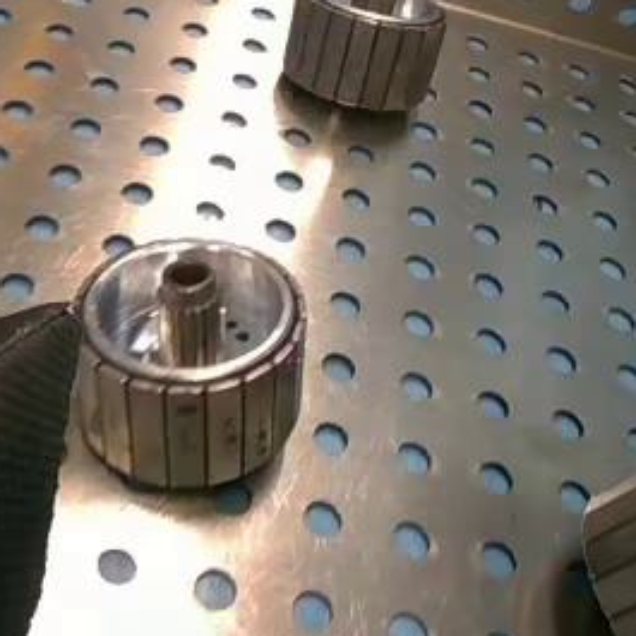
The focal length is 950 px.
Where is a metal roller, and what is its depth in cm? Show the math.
Location: (193, 325)
Endpoints: (190, 241), (190, 486)
Apparent size = 486 − 241 = 245 px
Real size ≈ 4.0 cm
Distance = focal length × real size ÷ apparent size = 950 × 4.0 ÷ 245 = 15.5 cm
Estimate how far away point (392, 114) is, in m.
0.24
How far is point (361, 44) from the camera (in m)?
0.22
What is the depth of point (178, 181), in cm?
20.8
